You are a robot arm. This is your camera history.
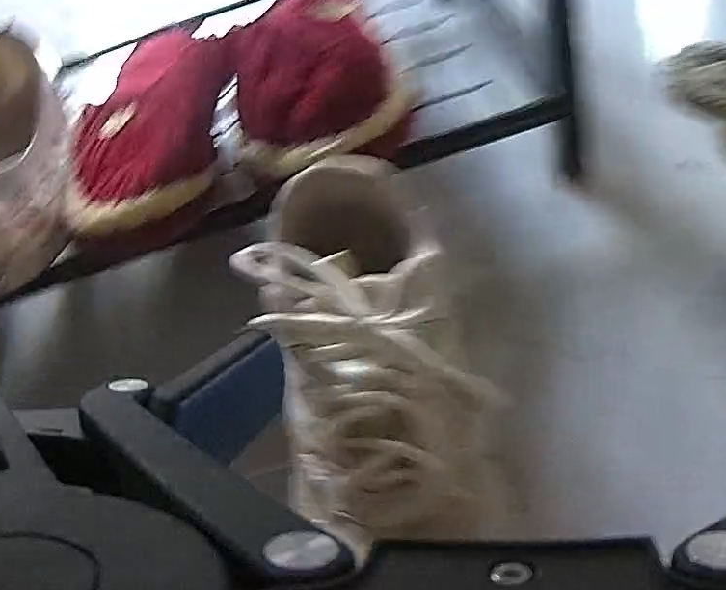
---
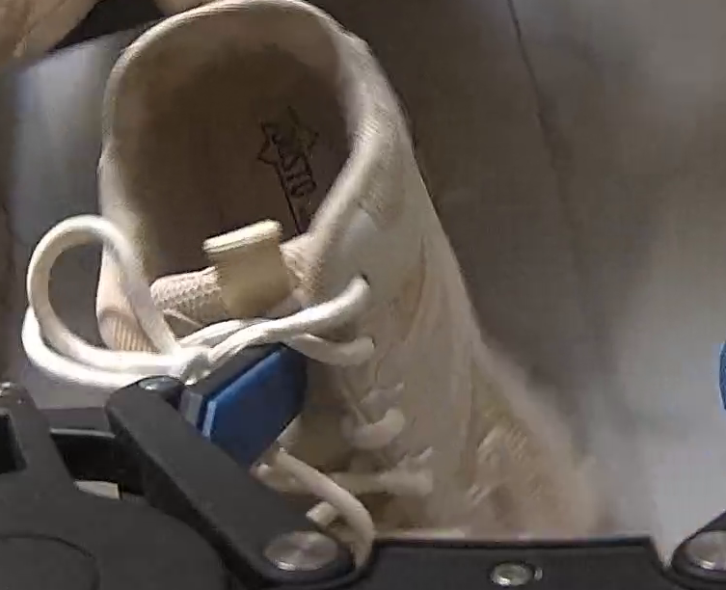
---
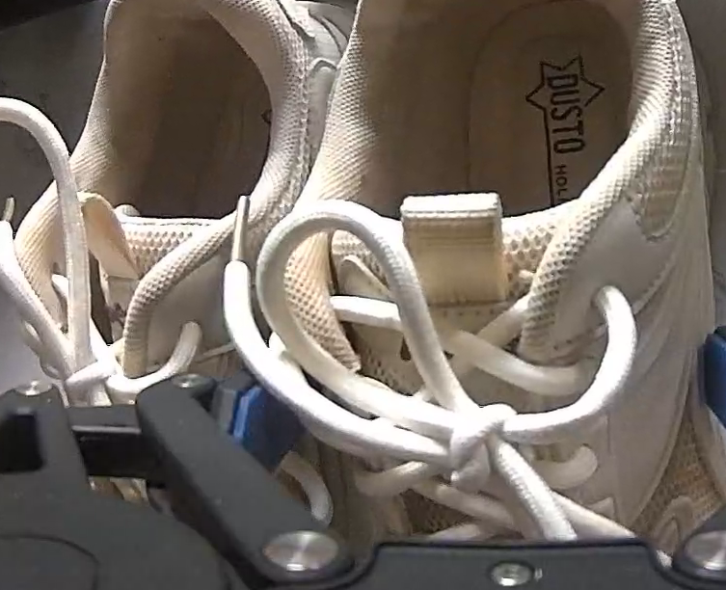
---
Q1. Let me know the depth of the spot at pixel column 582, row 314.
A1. about 10.6 centimetres

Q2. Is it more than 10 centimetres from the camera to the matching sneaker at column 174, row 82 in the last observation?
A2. yes

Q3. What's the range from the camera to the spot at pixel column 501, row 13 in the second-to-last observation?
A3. about 27.1 centimetres

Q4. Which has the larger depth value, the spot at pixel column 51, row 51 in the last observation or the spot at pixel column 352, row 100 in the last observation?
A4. the spot at pixel column 51, row 51 in the last observation

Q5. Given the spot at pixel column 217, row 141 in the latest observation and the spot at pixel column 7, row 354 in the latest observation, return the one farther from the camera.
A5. the spot at pixel column 7, row 354 in the latest observation

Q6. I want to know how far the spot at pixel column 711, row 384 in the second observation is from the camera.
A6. about 22.4 centimetres

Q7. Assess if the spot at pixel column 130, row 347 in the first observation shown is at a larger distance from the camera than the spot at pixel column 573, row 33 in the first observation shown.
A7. yes

